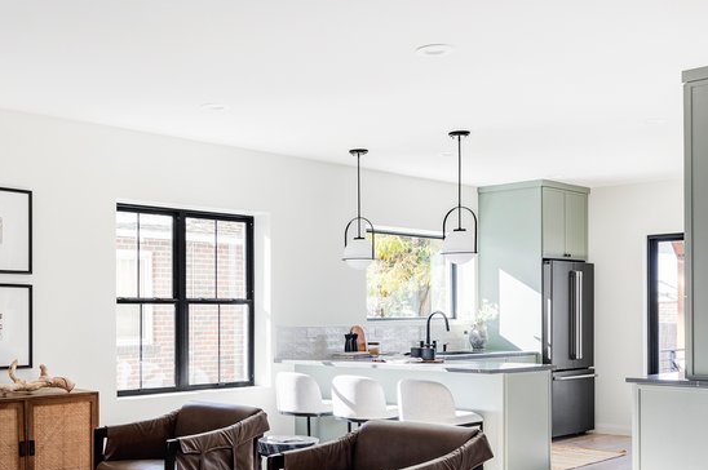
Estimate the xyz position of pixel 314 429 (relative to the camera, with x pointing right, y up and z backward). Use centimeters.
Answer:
(-32, -155, -721)

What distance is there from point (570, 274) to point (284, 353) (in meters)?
3.44

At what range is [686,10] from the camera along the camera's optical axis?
4.26m

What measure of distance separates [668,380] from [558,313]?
4.05 meters

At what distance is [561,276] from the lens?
936 centimetres

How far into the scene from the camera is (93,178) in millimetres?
6057

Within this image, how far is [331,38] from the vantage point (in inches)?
172

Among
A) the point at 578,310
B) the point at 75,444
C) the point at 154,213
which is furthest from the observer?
the point at 578,310

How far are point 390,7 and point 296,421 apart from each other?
410cm

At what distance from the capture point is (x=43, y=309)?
5.67 meters

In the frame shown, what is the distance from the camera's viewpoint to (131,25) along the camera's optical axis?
4001 mm

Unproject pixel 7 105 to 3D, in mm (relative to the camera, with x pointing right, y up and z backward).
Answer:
(-2123, 802, -5413)

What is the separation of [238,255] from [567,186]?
3.88m

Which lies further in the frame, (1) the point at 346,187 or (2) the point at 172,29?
(1) the point at 346,187

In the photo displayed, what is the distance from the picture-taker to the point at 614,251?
9.83 m

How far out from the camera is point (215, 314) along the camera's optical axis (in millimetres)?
7030

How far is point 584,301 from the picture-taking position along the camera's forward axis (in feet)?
31.7

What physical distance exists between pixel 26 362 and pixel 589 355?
611 cm

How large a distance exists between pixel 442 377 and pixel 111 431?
7.98ft

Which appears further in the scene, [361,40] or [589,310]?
[589,310]

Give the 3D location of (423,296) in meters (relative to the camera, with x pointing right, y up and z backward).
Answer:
(0.64, -0.61, -9.10)

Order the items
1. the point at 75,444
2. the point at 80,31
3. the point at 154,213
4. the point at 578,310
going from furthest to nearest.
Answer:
1. the point at 578,310
2. the point at 154,213
3. the point at 75,444
4. the point at 80,31
